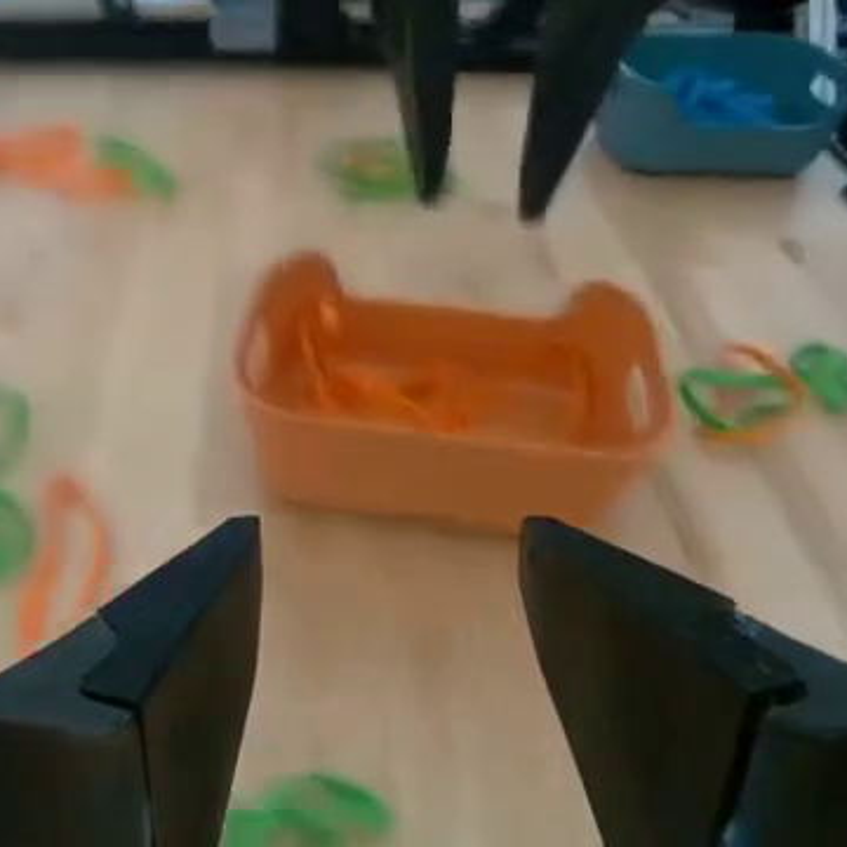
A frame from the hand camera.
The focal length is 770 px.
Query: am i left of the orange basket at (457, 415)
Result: Yep.
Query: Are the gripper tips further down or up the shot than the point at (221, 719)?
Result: Up.
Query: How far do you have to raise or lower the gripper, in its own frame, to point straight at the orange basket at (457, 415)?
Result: Down by 5.1 centimeters.
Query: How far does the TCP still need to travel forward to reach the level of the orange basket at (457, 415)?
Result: 21.5 centimeters.
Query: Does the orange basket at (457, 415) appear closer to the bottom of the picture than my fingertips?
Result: Nope.
